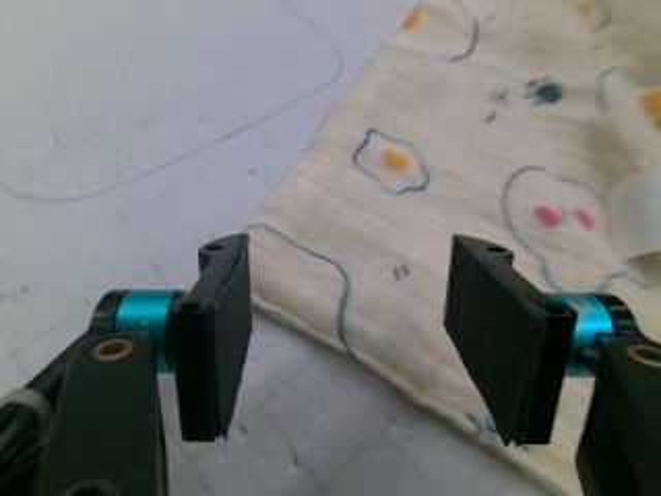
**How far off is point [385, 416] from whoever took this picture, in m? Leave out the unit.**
0.115

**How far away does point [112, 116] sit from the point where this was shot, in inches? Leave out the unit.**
6.1

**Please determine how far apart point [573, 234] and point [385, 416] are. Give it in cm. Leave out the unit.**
9.7

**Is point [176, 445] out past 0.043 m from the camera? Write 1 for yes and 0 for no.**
1

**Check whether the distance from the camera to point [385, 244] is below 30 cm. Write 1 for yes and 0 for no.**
1

